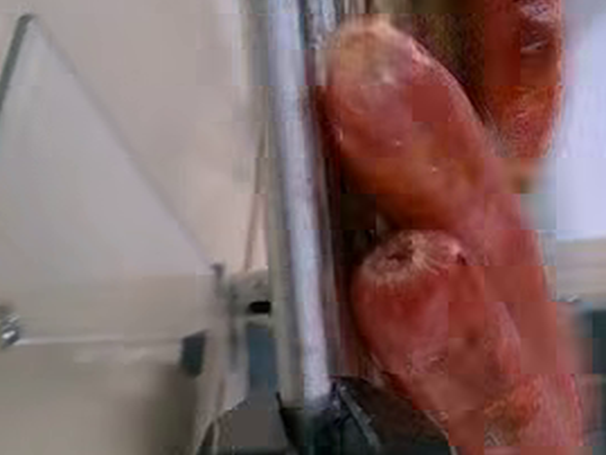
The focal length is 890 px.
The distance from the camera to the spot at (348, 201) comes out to 4 in.
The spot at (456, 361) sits 4 in from the camera.
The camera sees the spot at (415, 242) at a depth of 4 in.
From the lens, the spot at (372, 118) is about 4 in away.
